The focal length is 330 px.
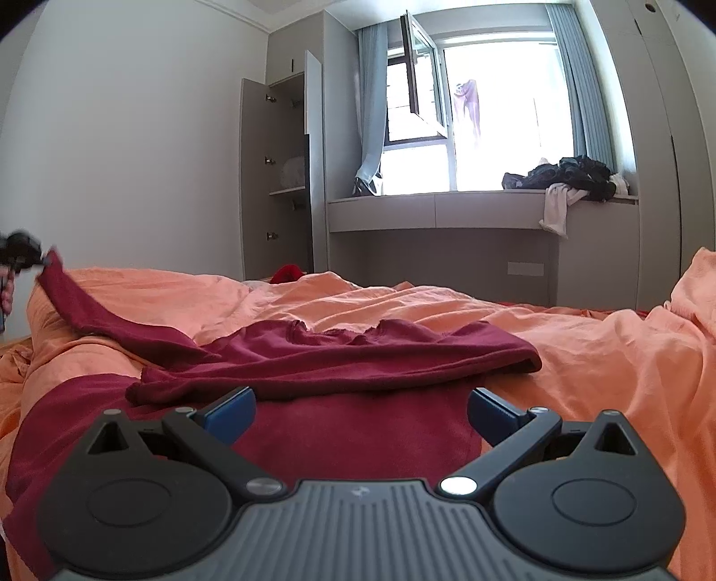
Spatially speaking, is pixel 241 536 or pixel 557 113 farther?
pixel 557 113

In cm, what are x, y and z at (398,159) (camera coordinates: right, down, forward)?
(27.6, -118.5, 236.3)

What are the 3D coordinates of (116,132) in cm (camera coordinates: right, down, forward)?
(-131.0, -96.4, 119.9)

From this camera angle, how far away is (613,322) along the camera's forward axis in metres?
0.328

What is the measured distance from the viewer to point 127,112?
1.220 meters

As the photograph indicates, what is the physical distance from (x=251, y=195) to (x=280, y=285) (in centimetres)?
150.9

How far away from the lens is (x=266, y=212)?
7.221ft

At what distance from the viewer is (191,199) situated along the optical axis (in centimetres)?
171.2

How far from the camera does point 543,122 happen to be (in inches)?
72.06

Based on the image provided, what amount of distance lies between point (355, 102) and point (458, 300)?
2.189 meters

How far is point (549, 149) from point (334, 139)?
1.497 meters

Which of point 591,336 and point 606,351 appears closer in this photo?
point 606,351

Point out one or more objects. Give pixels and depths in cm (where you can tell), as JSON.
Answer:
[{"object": "dark red garment", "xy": [358, 358], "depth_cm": 30.5}, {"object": "orange bed", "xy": [582, 358], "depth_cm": 27.4}, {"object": "rumpled orange duvet", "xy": [448, 309]}]

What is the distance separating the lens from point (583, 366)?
0.263 meters

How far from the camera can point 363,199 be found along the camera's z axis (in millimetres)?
1896

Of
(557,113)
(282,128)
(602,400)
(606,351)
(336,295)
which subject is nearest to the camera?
(602,400)

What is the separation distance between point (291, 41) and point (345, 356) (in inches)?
104.62

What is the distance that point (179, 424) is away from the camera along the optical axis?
0.252 feet
